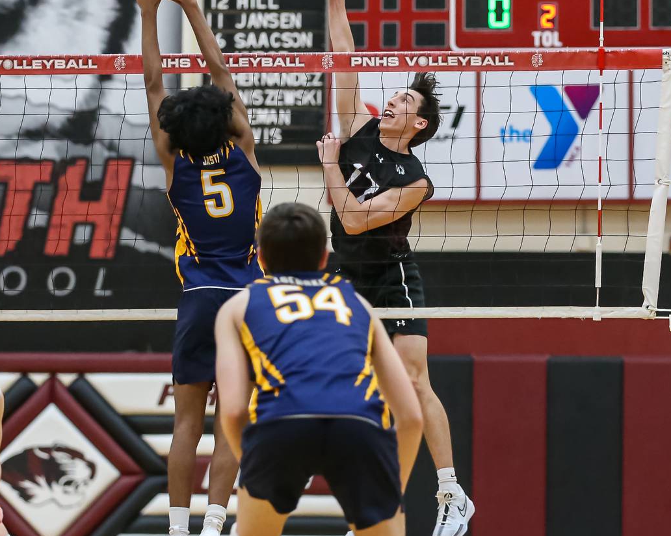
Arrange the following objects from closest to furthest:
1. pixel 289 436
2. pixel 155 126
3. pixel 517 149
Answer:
pixel 289 436 → pixel 155 126 → pixel 517 149

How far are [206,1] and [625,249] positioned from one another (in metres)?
3.36

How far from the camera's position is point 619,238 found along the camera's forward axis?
1830cm

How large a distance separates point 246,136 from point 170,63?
5.00 ft

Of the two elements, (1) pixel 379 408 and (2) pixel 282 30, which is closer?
(1) pixel 379 408

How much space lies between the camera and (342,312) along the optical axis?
7832mm

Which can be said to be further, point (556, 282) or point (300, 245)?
point (556, 282)

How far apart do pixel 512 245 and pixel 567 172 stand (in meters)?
0.85

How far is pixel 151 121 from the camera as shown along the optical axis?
34.8 feet

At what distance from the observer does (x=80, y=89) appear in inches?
698

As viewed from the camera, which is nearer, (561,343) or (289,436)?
(289,436)

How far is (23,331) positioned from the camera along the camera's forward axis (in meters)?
18.8

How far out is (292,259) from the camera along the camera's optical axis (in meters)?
8.07

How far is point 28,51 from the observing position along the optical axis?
59.2ft

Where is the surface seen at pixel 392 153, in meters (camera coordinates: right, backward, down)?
(0.26, -11.80, -0.53)

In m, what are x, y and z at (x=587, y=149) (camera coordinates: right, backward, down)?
(1.72, -17.42, -0.81)

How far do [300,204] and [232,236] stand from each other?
238cm

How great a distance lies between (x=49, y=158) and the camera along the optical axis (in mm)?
18315

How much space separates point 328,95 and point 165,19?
4.33 ft

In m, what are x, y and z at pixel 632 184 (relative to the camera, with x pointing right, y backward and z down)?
(1.78, -15.24, -0.50)

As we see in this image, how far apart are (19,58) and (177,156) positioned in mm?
1904

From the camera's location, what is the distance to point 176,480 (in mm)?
10639

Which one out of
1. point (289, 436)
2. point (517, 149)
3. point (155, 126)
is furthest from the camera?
point (517, 149)
